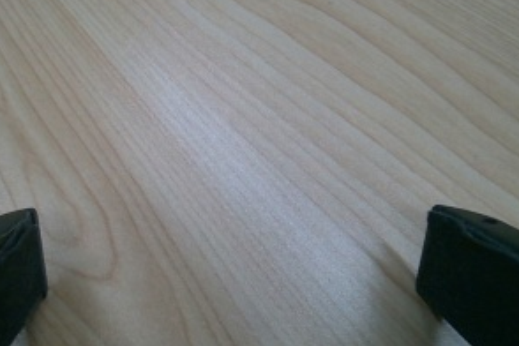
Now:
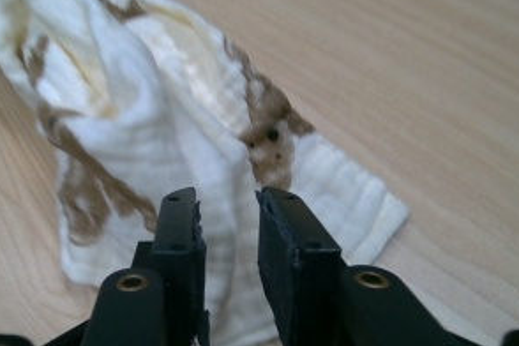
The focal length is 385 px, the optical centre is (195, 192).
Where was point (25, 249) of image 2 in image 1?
[13, 173]
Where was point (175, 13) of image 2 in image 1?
out of view
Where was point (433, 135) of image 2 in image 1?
out of view
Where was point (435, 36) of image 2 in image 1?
out of view
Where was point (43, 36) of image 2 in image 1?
out of view
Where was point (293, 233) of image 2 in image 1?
on the gripper
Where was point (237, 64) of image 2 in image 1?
out of view
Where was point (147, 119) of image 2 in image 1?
out of view
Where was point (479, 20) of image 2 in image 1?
out of view
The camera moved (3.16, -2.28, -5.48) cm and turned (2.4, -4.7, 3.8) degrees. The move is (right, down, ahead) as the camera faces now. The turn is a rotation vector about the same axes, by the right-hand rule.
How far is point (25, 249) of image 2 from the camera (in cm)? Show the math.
Same point in image 1: (13, 173)
Lens distortion: small
Corrected for the turn = (13, 173) rotated by (-2.4, 4.7, -3.8) degrees = (50, 200)
Shift in y = 200 - 249 = -49 px
Pixels from centre = 200 - 192 = 8 px
Depth = (focal length × move down - pixels from centre × move ahead) / shift = (385 × (-2.28) - 8 × (-5.48)) / (-49) = (-877.8 - (-43.84)) / (-49) = -833.96 / (-49) = 17.0 cm
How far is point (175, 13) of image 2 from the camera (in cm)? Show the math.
Same point in image 1: out of view, so can't triangulate
Depth by eye ≈ 18.7 cm
